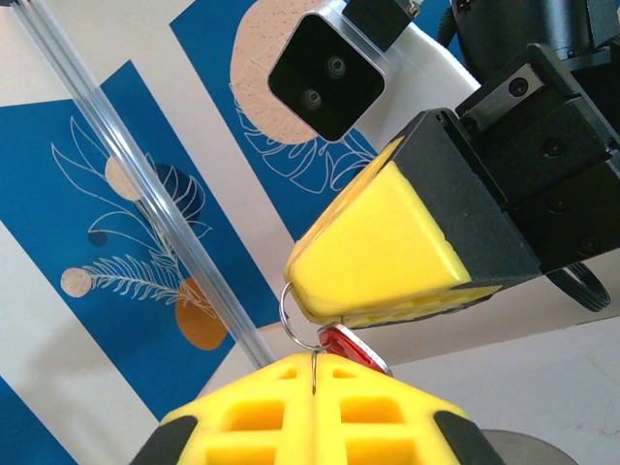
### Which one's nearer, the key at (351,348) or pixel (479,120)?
The key at (351,348).

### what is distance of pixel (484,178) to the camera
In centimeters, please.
About 12.6 cm.

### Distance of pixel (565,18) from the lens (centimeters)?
About 16.5 cm.

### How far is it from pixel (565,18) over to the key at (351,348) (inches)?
About 6.8 in.

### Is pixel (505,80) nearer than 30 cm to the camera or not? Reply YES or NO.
YES.

